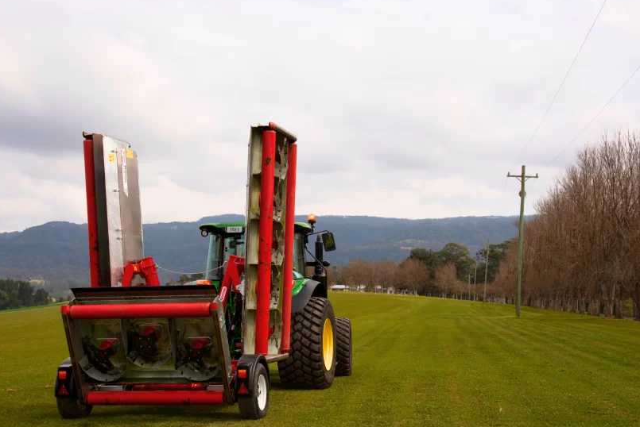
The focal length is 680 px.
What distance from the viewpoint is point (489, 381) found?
12191 mm

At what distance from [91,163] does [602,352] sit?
49.7 ft

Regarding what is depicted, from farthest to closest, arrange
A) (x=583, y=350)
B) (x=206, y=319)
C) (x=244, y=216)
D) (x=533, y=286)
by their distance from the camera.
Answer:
(x=533, y=286)
(x=583, y=350)
(x=244, y=216)
(x=206, y=319)

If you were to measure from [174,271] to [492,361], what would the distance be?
30.5 feet

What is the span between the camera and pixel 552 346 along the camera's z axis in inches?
818

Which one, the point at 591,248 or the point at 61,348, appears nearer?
the point at 61,348

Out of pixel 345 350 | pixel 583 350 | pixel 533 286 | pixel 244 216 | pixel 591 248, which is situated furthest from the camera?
pixel 533 286

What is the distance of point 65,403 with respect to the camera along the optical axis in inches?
315

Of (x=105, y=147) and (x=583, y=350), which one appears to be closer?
(x=105, y=147)

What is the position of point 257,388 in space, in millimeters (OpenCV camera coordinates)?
(-744, 2101, 8110)

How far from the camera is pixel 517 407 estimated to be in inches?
370

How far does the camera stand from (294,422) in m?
8.00

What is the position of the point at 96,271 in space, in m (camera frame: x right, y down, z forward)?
(-2.87, 0.75, 8.66)

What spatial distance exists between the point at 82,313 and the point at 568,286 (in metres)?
63.3

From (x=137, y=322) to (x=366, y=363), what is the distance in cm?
817

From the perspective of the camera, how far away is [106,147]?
861 cm

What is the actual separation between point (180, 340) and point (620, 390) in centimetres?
748

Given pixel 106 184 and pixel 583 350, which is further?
pixel 583 350

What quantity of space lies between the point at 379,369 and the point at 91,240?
738cm

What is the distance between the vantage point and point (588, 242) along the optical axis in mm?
52128

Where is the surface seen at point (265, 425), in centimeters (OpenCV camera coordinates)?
(-62, 245, 778)

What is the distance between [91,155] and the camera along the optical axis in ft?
28.3

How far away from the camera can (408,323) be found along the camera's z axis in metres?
36.0
